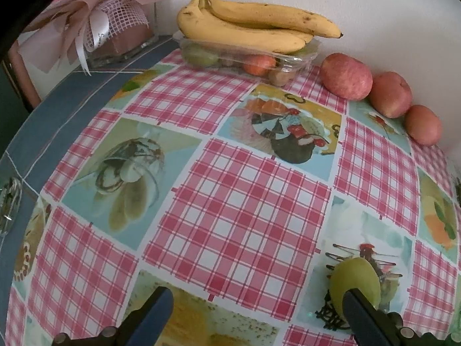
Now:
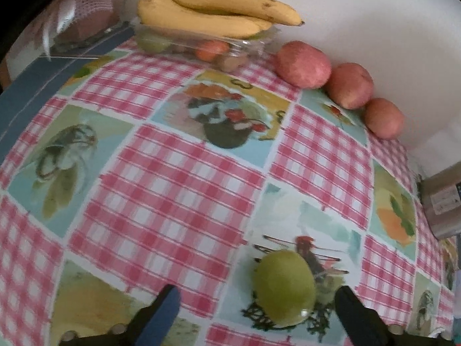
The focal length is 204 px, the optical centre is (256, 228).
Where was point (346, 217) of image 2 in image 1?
[399, 225]
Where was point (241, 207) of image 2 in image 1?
[313, 218]
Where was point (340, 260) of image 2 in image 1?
[395, 265]
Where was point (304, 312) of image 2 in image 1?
hidden
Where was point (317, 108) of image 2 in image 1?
[364, 119]
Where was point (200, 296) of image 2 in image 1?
[280, 301]
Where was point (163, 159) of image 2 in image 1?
[236, 174]
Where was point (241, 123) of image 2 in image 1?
[303, 138]
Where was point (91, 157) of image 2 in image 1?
[159, 171]
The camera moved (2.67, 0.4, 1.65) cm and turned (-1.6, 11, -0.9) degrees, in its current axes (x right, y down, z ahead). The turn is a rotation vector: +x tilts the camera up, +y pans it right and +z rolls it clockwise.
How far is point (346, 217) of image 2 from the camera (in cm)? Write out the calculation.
Same point in image 1: (399, 225)
Lens distortion: too large to triangulate
Estimated depth ≈ 18.8 cm
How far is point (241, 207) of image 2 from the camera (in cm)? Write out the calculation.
Same point in image 1: (313, 218)
Lens distortion: small
Corrected for the turn = (313, 218) rotated by (1.6, -11, 0.9) degrees = (273, 213)
Shift in x = 273 − 241 = 32 px
Pixels from centre = 273 − 256 = 17 px
Depth = (focal length × move right − pixels from centre × move ahead) ÷ shift = (204 × 2.67 − 17 × 1.65) ÷ 32 = (544.68 − 28.05) ÷ 32 = 516.63 ÷ 32 = 16.1 cm
